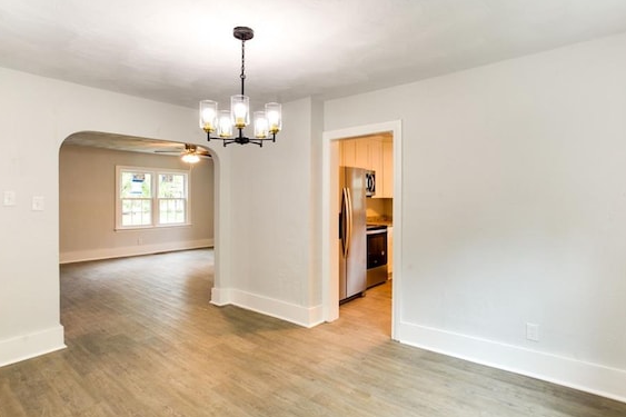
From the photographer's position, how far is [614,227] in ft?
7.89

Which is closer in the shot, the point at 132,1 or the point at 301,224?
the point at 132,1

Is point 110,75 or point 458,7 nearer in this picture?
point 458,7

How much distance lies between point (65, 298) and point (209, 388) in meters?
3.64

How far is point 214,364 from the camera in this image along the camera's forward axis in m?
3.06

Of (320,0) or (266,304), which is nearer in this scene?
(320,0)

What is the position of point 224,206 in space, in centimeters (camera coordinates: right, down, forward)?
(-119, -3, 477)

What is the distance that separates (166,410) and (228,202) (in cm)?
281

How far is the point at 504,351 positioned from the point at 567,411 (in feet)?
2.01

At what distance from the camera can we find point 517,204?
9.17 ft

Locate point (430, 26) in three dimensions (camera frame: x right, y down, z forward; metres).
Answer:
(0.77, -1.19, 2.22)

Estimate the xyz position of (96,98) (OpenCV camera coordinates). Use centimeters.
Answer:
(-222, -113, 363)

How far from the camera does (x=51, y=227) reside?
3418 mm

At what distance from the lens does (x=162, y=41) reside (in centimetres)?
250

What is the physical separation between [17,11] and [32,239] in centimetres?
205

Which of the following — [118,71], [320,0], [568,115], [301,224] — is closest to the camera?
[320,0]

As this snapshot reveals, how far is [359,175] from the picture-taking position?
494cm

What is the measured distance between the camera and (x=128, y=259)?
27.0 ft

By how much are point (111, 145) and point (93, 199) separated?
1375mm

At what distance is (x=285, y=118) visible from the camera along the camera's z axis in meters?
4.13

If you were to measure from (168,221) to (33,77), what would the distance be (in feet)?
21.5

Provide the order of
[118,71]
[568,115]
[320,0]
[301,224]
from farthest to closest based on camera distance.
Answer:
[301,224] → [118,71] → [568,115] → [320,0]

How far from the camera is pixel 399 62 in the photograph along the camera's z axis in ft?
9.30
